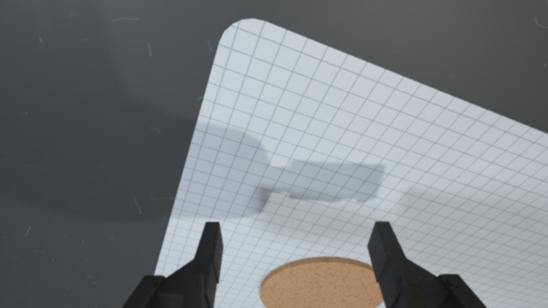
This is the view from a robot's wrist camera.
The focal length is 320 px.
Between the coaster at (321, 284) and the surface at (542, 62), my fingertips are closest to the coaster.
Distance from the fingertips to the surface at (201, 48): 8.8 centimetres.
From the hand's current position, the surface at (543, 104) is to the right.
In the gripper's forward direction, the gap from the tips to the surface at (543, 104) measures 2.8 centimetres.
